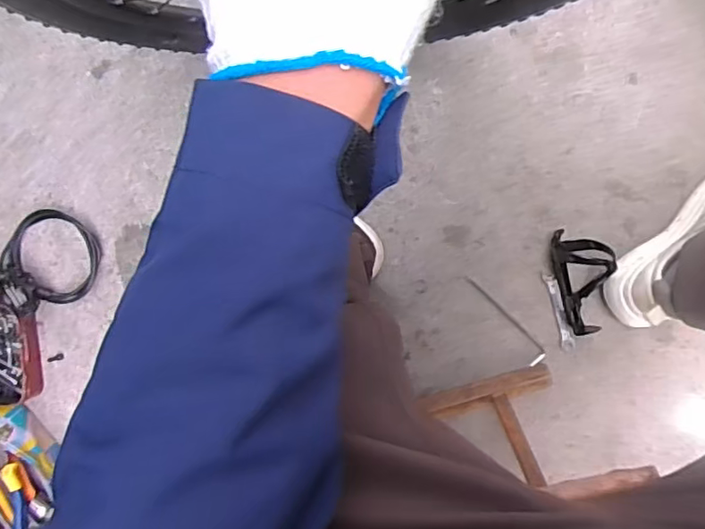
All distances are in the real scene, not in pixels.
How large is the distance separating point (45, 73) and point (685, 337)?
0.976 metres

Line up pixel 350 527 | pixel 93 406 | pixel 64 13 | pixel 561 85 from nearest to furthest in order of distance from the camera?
pixel 93 406
pixel 350 527
pixel 64 13
pixel 561 85

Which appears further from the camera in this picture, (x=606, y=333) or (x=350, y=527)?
(x=606, y=333)

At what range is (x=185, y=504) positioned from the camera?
18.2 centimetres

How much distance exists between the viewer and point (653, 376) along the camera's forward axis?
2.657 ft

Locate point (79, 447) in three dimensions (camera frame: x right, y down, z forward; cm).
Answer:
(-10.1, 6.8, 19.9)

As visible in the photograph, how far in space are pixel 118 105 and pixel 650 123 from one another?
0.725 m

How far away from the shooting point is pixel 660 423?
2.687 feet

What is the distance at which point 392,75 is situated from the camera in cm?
18.2

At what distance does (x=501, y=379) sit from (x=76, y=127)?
0.697 metres

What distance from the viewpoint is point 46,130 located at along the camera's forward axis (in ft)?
2.453

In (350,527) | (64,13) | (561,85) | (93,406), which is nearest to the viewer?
(93,406)

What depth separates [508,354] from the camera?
802 millimetres

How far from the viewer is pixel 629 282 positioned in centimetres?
74.1

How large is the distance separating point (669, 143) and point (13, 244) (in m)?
0.928

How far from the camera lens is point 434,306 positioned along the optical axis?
793mm

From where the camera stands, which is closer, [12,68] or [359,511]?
[359,511]

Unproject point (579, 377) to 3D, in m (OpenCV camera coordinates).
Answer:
(0.320, 0.160, 0.801)

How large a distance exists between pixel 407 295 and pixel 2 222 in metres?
0.603

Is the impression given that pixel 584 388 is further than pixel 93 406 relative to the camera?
Yes

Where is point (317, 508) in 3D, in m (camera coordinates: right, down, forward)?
(-0.015, 0.102, 0.231)

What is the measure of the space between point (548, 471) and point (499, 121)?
1.661ft

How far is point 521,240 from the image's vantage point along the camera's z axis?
782mm
